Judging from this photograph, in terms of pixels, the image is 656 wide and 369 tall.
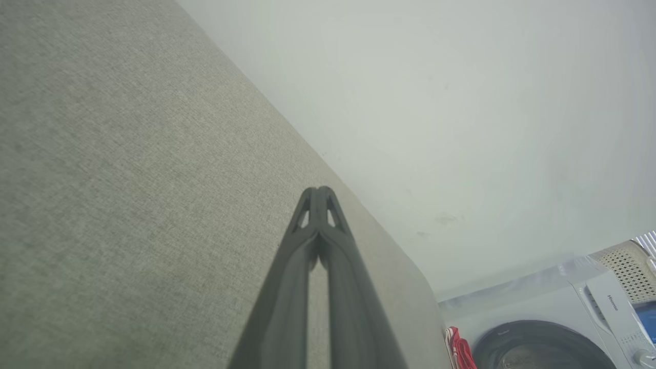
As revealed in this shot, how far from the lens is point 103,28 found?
0.504 feet

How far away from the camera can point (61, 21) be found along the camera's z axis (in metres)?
0.130

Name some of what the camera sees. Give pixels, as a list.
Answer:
- washing machine [538,343]

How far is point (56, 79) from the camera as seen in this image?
0.116 meters
